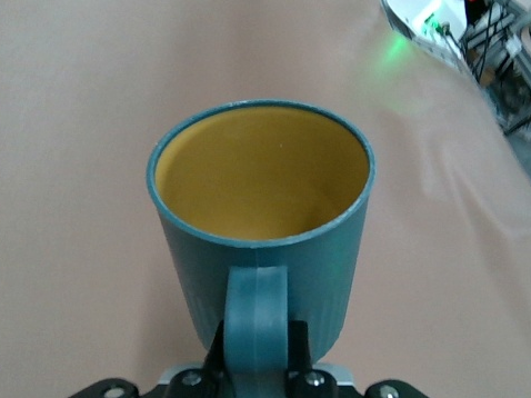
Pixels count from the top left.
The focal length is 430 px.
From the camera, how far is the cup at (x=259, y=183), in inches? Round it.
7 in
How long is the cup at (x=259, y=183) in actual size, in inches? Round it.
4 in
